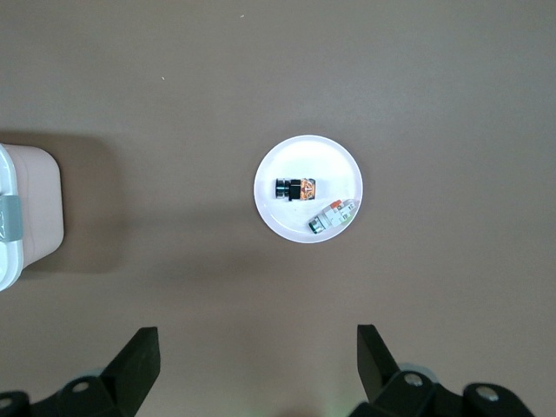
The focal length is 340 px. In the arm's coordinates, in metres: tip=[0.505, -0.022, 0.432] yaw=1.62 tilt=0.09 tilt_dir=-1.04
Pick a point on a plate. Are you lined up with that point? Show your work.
Plate: pixel (314, 156)
Where the gripper would land: (290, 205)
Gap right in the picture ≈ 0.041 m
Gap up in the picture ≈ 0.084 m
Picture right, in the arm's axes = (cos(yaw), sin(yaw)) = (cos(1.62), sin(1.62)) = (-0.049, 0.999)
Picture up, in the arm's axes = (-sin(yaw), cos(yaw)) = (-0.999, -0.049)
Move = gap right * picture right + gap up * picture up = 0.041 * (-0.049, 0.999) + 0.084 * (-0.999, -0.049) = (-0.086, 0.037) m
Goal = tip + move = (0.505, -0.022) + (-0.086, 0.037) = (0.419, 0.015) m
Distance to move = sqrt((-0.086)^2 + 0.037^2) = 0.094 m
Lined up (within 0.02 m)? 0.094 >= 0.02, so no
